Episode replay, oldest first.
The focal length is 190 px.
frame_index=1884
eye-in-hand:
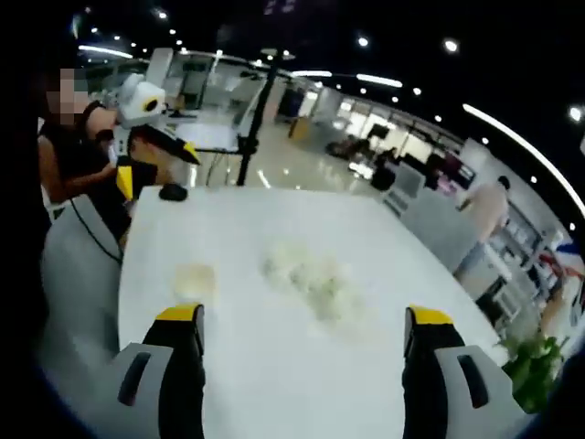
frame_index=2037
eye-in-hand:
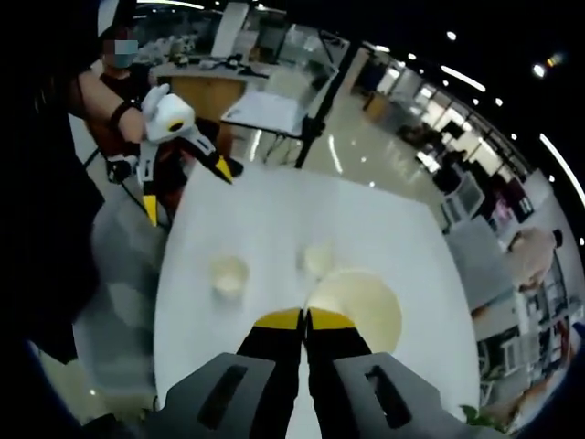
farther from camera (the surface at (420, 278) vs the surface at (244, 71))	The surface at (244, 71).
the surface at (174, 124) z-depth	0.21 m.
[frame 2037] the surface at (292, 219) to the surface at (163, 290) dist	0.40 m.
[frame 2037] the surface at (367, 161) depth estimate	3.08 m.
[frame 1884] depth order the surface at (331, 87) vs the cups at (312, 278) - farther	The surface at (331, 87).
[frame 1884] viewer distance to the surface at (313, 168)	4.20 m.
